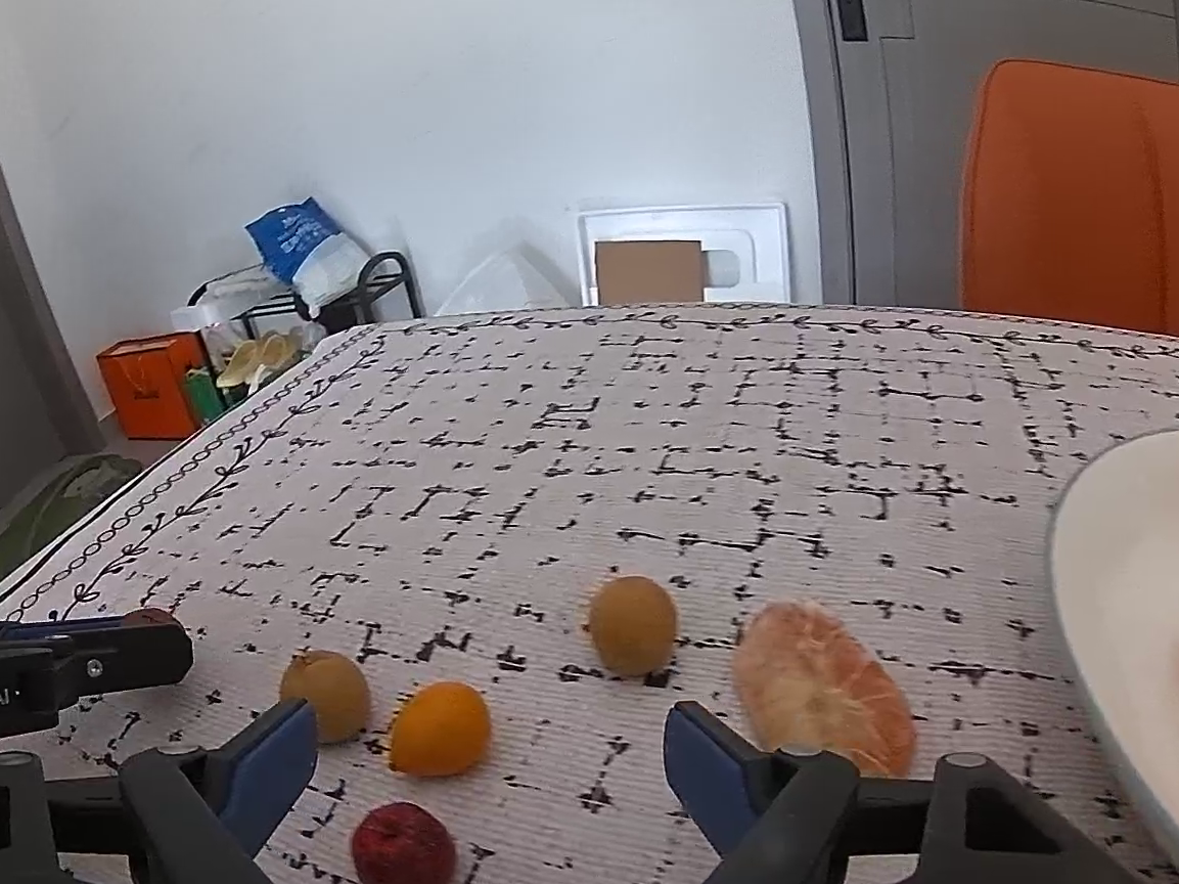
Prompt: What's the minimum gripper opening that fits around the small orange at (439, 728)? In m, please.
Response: That'd be about 0.027m.

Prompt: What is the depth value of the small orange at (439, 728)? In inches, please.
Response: Around 7.5in.

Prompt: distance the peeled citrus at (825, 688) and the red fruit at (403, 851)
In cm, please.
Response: About 10.7cm apart.

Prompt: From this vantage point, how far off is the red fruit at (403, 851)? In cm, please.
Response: I'd say 15.8cm.

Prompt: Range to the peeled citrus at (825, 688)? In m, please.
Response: The peeled citrus at (825, 688) sits about 0.170m away.

